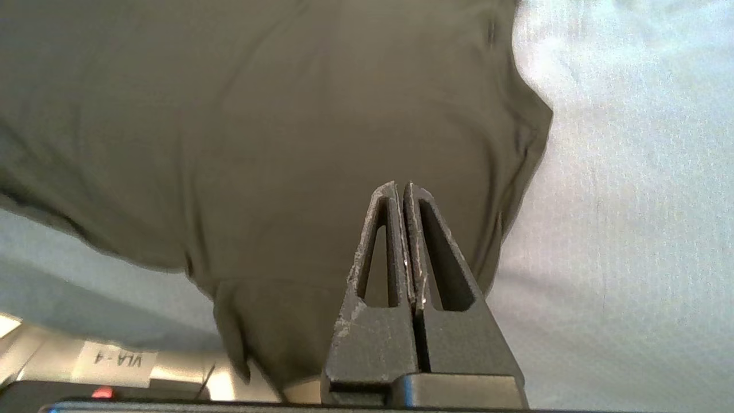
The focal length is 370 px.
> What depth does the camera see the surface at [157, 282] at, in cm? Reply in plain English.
From where the picture was taken, the surface at [157, 282] is about 30 cm away.
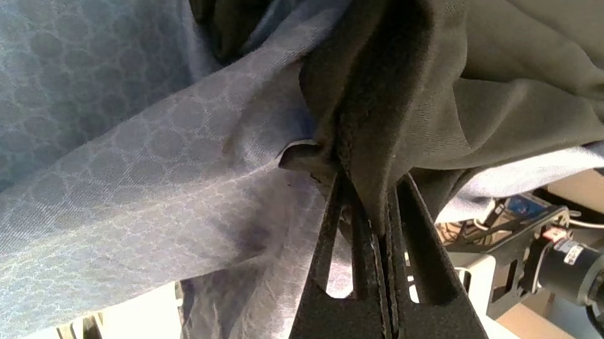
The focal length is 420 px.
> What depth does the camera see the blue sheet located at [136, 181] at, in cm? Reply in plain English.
From where the picture was taken, the blue sheet located at [136, 181] is about 11 cm away.
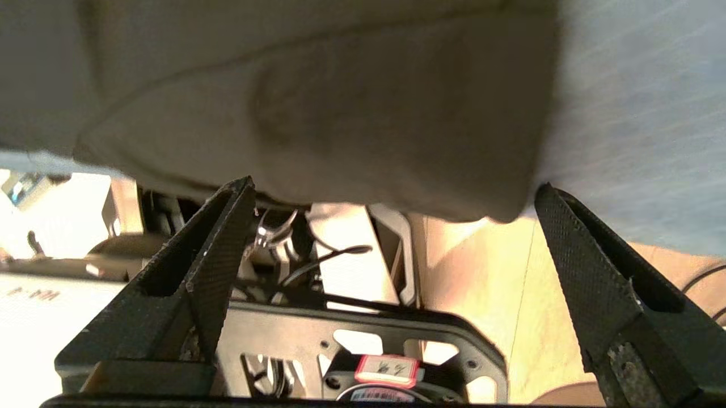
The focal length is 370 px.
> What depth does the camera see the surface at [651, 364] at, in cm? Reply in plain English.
From where the picture was taken, the surface at [651, 364] is about 6 cm away.
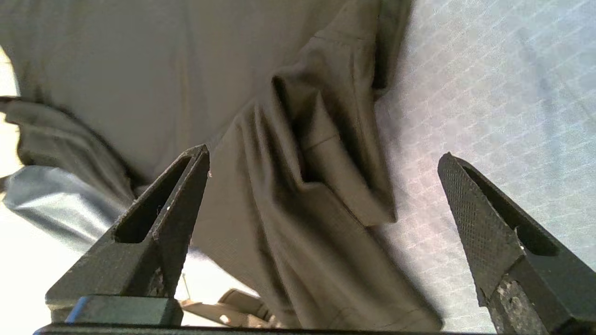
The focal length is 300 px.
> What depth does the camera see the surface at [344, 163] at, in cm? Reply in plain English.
From where the picture was taken, the surface at [344, 163] is about 16 cm away.
